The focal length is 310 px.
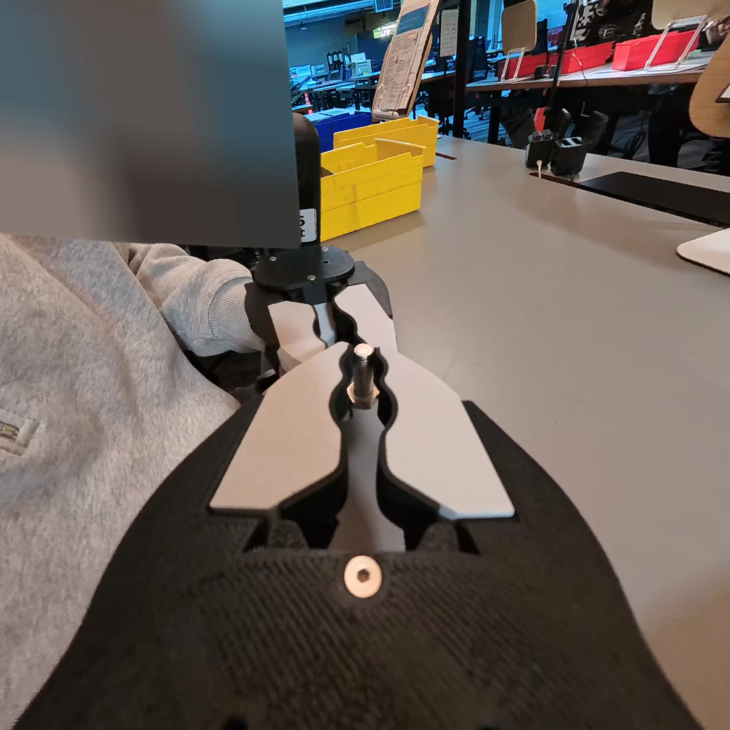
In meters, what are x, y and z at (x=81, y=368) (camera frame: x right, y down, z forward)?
(-0.198, 0.002, 0.214)

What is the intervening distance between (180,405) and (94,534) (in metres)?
0.13

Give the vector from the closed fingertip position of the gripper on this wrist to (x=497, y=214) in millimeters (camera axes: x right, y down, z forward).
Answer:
(236, -260, 397)

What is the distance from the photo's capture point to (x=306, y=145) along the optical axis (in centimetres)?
17.6

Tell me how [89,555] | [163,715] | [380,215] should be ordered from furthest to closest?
[380,215]
[89,555]
[163,715]

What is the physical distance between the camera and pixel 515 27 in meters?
2.03

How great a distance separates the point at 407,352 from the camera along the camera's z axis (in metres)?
0.32

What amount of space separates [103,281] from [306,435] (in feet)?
0.96

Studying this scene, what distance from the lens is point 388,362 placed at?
115 mm

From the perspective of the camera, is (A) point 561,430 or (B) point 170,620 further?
(A) point 561,430

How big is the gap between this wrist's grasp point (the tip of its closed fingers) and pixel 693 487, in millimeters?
229

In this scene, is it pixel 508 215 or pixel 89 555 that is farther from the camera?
pixel 508 215

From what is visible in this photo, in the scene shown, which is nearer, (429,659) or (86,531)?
(429,659)

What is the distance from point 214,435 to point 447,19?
4.51 meters

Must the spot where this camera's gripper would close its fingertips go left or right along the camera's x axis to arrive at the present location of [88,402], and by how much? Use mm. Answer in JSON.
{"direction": "left", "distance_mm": 192}

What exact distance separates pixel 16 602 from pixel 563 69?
3012 mm

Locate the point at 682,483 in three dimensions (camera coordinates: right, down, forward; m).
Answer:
(0.203, 0.076, 0.196)

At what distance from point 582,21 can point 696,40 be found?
4.078 feet

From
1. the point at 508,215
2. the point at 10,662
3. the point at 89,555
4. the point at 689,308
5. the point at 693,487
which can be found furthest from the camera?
the point at 508,215

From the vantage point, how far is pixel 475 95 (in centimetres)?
261.4

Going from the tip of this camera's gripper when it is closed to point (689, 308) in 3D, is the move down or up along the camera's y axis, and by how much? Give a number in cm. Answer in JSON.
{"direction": "up", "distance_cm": 5.0}

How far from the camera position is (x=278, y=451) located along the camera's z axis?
7.7cm

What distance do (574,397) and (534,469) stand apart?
0.22 metres

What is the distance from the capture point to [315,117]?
5.062 ft

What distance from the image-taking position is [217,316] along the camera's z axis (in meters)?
0.30

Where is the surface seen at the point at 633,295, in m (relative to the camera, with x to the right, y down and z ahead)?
(0.292, -0.076, 0.332)

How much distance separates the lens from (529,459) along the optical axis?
3.04 inches
